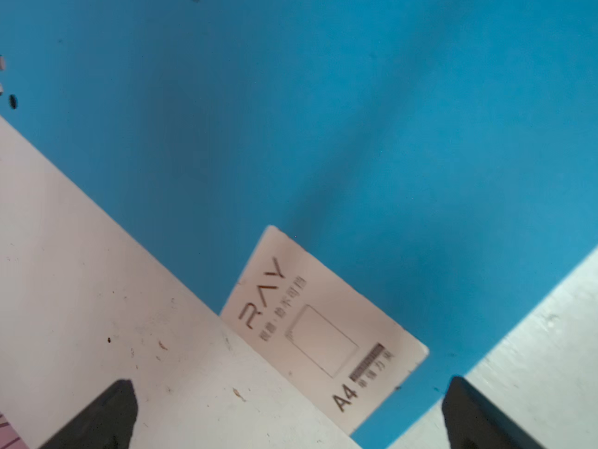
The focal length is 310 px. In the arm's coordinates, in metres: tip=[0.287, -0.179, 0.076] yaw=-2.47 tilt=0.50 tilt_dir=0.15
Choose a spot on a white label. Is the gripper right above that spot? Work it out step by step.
White label: pixel (366, 345)
Spot straight below the gripper: (337, 309)
Error right in the picture ≈ 0.015 m
Error up in the picture ≈ -0.015 m
Picture right, in the arm's axes = (cos(yaw), sin(yaw)) = (cos(-2.47), sin(-2.47)) = (-0.783, -0.622)
Picture up, in the arm's axes = (-sin(yaw), cos(yaw)) = (0.622, -0.783)
Move = error right * picture right + error up * picture up = 0.015 * (-0.783, -0.622) + (-0.015) * (0.622, -0.783) = (-0.021, 0.002) m
Goal = tip + move = (0.287, -0.179) + (-0.021, 0.002) = (0.266, -0.177) m
Distance to move = sqrt((-0.021)^2 + 0.002^2) = 0.021 m
Lined up (within 0.02 m)? 0.021 >= 0.02, so no
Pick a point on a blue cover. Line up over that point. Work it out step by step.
Blue cover: pixel (440, 111)
Spot straight below the gripper: (337, 309)
Error right in the picture ≈ 0.036 m
Error up in the picture ≈ 0.082 m
Picture right, in the arm's axes = (cos(yaw), sin(yaw)) = (cos(-2.47), sin(-2.47)) = (-0.783, -0.622)
Picture up, in the arm's axes = (-sin(yaw), cos(yaw)) = (0.622, -0.783)
Move = error right * picture right + error up * picture up = 0.036 * (-0.783, -0.622) + 0.082 * (0.622, -0.783) = (0.023, -0.087) m
Goal = tip + move = (0.287, -0.179) + (0.023, -0.087) = (0.310, -0.266) m
Distance to move = sqrt(0.023^2 + (-0.087)^2) = 0.090 m
Already lined up (within 0.02 m)? 0.090 >= 0.02, so no
